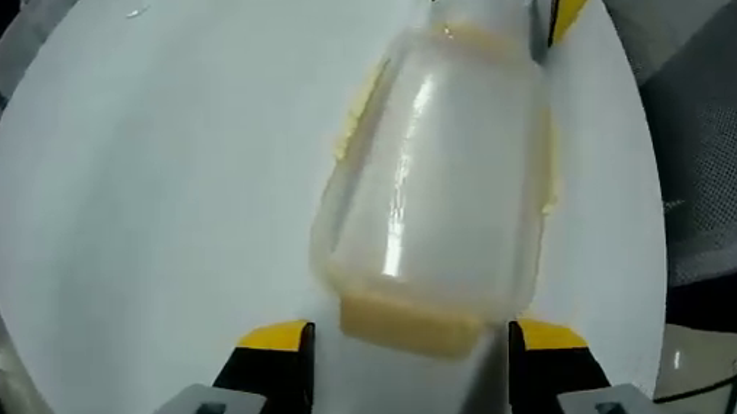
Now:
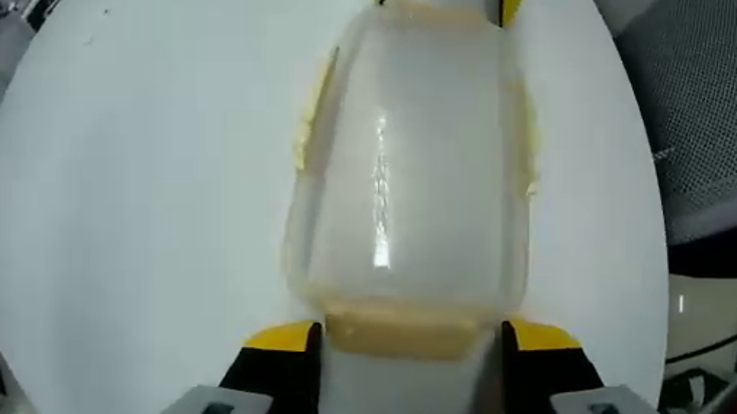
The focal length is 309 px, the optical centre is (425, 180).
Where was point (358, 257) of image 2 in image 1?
[381, 244]
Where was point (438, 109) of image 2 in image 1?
[472, 124]
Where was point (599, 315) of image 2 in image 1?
[596, 334]
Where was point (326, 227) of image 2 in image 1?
[356, 212]
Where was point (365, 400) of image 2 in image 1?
[364, 381]
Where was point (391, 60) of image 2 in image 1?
[435, 74]
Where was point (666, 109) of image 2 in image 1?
[680, 154]
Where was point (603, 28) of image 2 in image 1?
[631, 71]
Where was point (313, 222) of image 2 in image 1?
[344, 207]
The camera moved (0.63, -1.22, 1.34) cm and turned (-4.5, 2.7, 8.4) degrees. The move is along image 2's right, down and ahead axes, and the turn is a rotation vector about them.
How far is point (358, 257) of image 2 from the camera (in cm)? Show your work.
Match in image 1: (381, 244)
Lens distortion: small
Without the rotation = (381, 244) rotated by (4.5, -2.7, -8.4) degrees = (375, 226)
Disparity in y = 226 - 257 = -31 px
Pixels from centre = 226 - 180 = 46 px
Depth = (focal length × move down - pixels from centre × move ahead) / disparity = (309 × (-1.22) - 46 × 1.34) / (-31) = (-376.98 - 61.64) / (-31) = -438.62 / (-31) = 14.1 cm
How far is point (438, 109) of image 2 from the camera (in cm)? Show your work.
Match in image 1: (472, 124)
Lens distortion: small
Without the rotation = (472, 124) rotated by (4.5, -2.7, -8.4) degrees = (447, 94)
Disparity in y = 94 - 109 = -15 px
Pixels from centre = 94 - 180 = -86 px
Depth = (focal length × move down - pixels from centre × move ahead) / disparity = (309 × (-1.22) - (-86) × 1.34) / (-15) = (-376.98 - (-115.24)) / (-15) = -261.74 / (-15) = 17.4 cm
